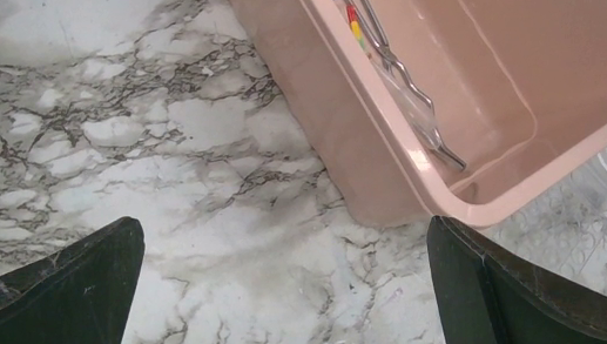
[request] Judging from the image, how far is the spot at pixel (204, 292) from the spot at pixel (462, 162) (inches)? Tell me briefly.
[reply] I'd say 9.3 in.
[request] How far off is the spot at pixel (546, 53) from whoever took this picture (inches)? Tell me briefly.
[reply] 15.2 in from the camera.
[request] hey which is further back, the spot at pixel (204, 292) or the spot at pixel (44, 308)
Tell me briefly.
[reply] The spot at pixel (204, 292) is further.
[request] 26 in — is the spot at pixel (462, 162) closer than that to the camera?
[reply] yes
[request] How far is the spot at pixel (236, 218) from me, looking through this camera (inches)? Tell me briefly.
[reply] Roughly 14.4 in.
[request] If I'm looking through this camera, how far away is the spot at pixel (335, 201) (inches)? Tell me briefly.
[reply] 15.4 in, roughly.
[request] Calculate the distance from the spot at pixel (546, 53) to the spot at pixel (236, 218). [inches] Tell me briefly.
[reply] About 10.5 in apart.
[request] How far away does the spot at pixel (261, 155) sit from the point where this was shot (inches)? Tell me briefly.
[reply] Roughly 15.2 in.
